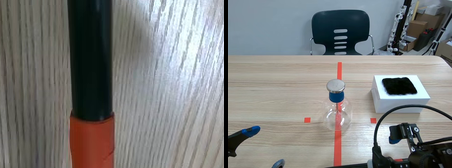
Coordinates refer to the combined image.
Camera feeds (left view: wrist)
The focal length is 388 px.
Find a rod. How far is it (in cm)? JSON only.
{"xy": [87, 6], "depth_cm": 8.4}
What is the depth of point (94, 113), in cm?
10.3
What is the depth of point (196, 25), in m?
0.134
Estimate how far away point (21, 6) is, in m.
0.113
